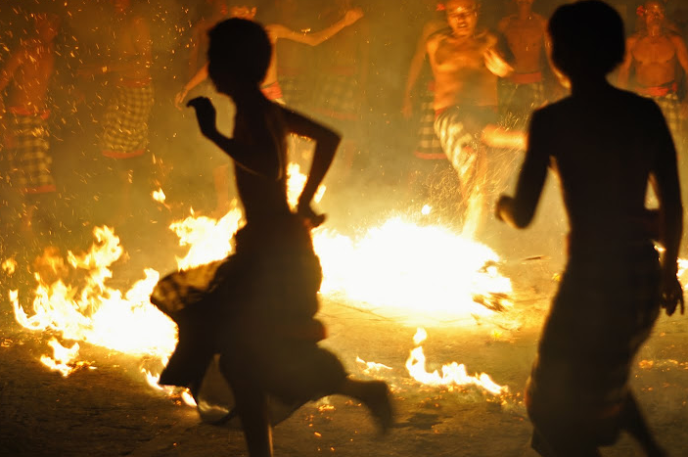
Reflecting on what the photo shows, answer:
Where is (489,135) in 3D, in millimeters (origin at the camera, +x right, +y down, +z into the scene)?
(1457, -931, 6666)

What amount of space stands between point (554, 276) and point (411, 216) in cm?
230

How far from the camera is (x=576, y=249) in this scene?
88.6 inches

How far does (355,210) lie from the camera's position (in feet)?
26.4

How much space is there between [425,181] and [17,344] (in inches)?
213

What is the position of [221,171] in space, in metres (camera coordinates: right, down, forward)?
(-1.42, -0.66, 7.65)

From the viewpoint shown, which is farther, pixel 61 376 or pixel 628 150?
pixel 61 376

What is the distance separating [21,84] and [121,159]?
58.4 inches

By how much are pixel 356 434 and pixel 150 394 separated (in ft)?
4.10

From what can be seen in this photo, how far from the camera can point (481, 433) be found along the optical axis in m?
3.25

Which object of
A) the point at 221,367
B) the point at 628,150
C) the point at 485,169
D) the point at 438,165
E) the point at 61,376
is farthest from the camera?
the point at 438,165

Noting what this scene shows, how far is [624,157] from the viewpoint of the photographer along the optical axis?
7.19ft

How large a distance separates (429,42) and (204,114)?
507cm

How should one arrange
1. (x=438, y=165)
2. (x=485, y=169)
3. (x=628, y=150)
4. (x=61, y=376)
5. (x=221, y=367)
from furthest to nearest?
(x=438, y=165) > (x=485, y=169) > (x=61, y=376) > (x=221, y=367) > (x=628, y=150)

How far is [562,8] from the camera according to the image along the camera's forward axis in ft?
7.38

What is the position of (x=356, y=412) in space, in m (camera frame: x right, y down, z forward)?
(0.07, 0.97, 3.53)

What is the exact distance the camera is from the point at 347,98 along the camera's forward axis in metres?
8.06

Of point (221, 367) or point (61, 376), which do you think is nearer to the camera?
point (221, 367)

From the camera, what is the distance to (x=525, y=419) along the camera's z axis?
11.2 feet

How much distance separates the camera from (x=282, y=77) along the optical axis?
8516mm

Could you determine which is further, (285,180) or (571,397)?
(285,180)

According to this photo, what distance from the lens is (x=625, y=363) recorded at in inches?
90.6

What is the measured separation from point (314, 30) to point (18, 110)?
13.6ft
